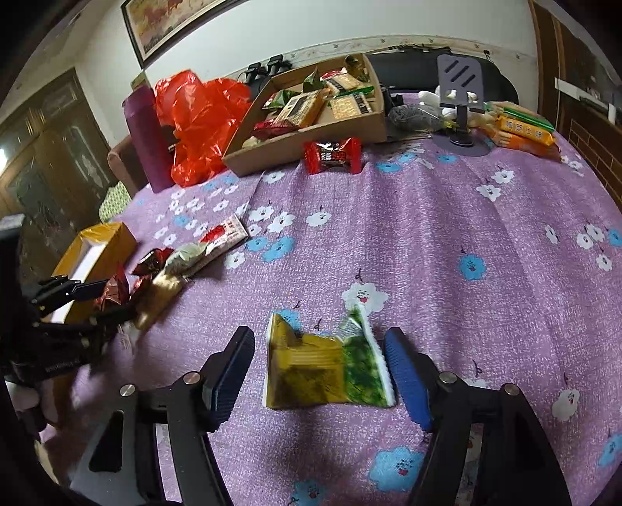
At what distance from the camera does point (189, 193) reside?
0.316 metres

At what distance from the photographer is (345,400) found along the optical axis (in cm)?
10.5

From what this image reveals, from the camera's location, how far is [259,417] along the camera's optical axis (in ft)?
0.362

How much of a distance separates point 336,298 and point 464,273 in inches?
3.31

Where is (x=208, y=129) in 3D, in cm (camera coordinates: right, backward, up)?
(-17.1, -30.4, 21.9)

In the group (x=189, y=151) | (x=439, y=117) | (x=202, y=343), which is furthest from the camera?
(x=189, y=151)

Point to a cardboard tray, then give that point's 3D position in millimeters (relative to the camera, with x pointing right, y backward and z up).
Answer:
[311, 136], at (-6, -226, 138)

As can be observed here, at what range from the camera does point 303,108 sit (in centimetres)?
27.8

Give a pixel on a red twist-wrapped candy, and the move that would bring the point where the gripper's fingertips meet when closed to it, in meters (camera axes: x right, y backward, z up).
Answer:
(332, 156), offset (0.015, -0.094, 0.149)

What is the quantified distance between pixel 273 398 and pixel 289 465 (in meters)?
0.039

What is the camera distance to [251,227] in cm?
21.7

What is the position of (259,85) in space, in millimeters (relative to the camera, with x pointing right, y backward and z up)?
(-368, -1165, 1156)

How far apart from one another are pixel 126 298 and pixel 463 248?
28.4cm

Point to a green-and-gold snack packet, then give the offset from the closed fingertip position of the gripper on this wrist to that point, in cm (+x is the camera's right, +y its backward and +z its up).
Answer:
(327,370), offset (0.4, 2.5, -1.1)

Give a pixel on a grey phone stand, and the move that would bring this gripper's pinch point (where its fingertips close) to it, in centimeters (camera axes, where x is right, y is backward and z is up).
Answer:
(461,101), offset (17.2, -6.7, 23.6)

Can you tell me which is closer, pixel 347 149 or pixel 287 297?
pixel 287 297

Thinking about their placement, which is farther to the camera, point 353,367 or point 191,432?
point 353,367

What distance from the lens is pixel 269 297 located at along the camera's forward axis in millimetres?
161

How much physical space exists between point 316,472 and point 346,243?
148 millimetres

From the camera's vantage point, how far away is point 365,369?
10.2cm

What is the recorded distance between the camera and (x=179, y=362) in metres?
0.143
